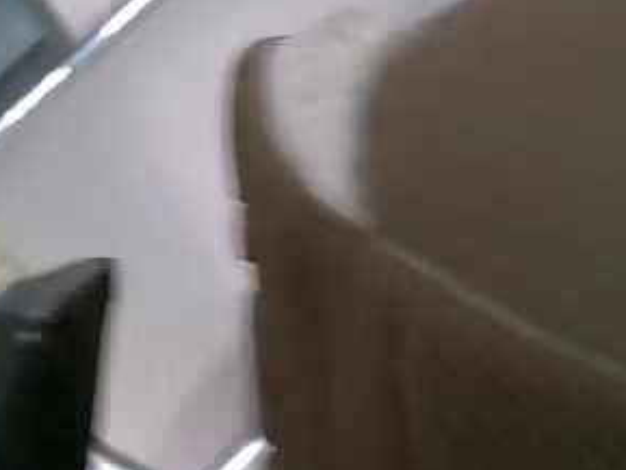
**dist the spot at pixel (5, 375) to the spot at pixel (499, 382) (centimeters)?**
Straight line: 4.1 centimeters.

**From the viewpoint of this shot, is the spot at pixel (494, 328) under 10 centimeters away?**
yes

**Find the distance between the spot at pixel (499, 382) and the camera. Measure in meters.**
It's roughly 0.072 meters from the lens.

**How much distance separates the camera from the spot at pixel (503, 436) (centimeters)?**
About 7.2 centimeters from the camera.

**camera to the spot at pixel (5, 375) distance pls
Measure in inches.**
Close to 2.8 inches.

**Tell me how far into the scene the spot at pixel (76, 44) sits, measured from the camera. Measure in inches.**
Looks like 45.4 inches.

